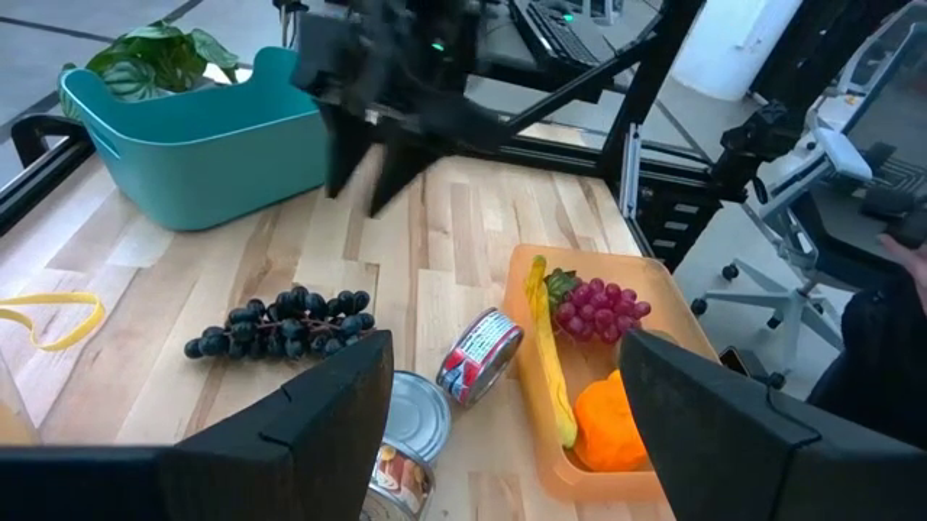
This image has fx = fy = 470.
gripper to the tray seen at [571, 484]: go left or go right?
right

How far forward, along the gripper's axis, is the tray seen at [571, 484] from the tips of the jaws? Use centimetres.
18.2

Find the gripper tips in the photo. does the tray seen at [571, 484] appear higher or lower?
lower

